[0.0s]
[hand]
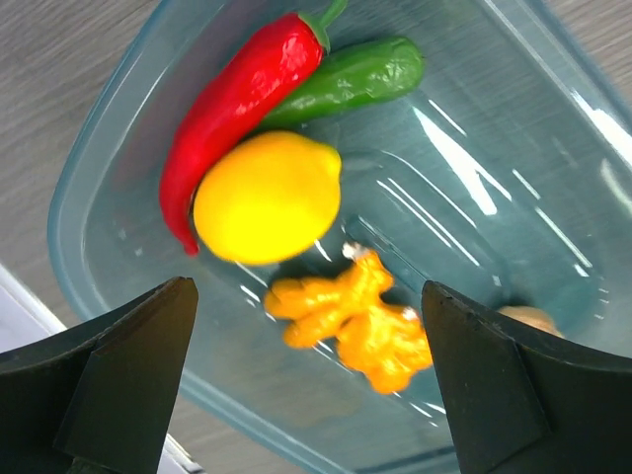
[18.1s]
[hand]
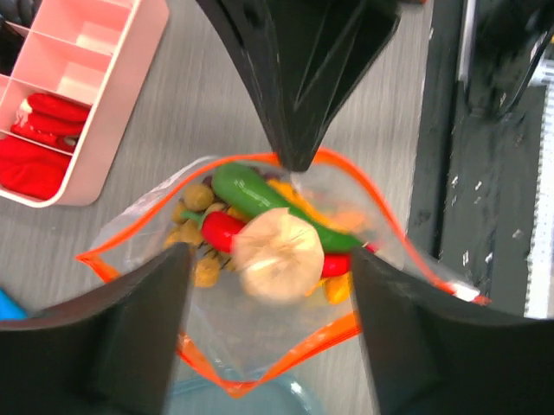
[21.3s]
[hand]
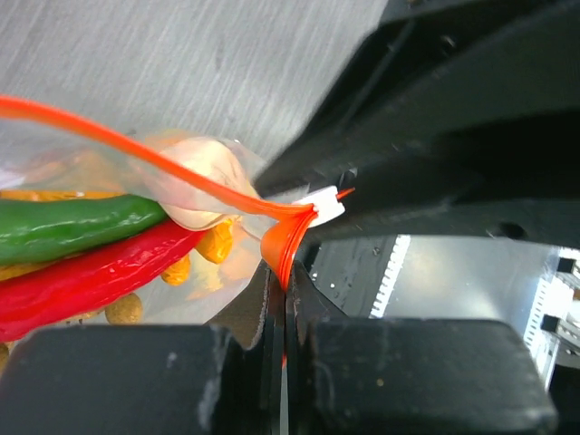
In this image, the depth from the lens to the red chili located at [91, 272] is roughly 8.1in.
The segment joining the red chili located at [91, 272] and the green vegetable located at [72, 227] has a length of 1.1in.
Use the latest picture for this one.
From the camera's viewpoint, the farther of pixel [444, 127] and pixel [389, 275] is pixel [389, 275].
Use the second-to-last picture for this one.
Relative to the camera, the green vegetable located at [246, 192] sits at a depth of 8.2in.
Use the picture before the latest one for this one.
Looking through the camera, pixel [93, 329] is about 2.7in away.
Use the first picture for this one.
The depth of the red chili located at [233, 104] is 6.8in.
